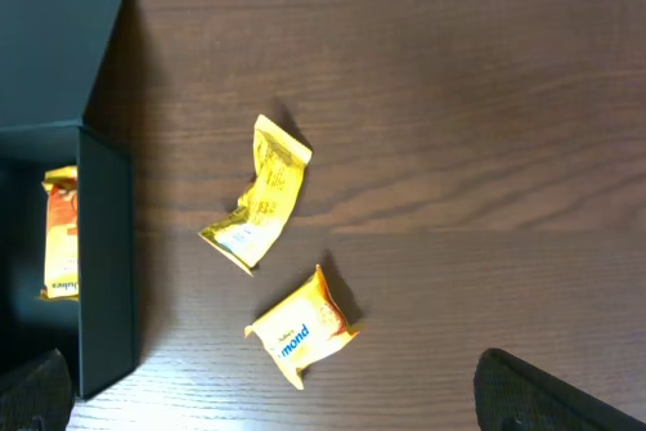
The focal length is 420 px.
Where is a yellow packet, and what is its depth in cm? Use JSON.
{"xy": [242, 236], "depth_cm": 30.5}
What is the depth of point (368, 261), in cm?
32.8
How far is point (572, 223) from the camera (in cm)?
31.5
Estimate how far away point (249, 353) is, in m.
0.33
